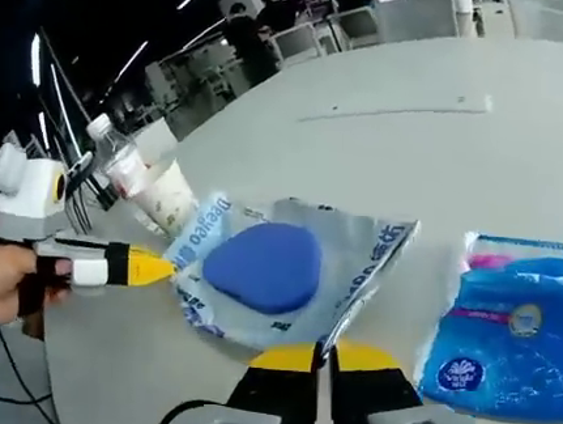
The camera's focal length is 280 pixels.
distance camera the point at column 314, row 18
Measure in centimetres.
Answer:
286.6 centimetres
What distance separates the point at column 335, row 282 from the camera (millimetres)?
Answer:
163 millimetres
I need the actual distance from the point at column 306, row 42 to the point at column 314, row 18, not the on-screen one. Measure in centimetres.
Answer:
88.5 centimetres
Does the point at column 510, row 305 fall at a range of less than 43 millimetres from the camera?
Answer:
no
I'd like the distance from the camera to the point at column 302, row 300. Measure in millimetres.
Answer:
161 millimetres
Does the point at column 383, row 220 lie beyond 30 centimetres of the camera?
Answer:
no
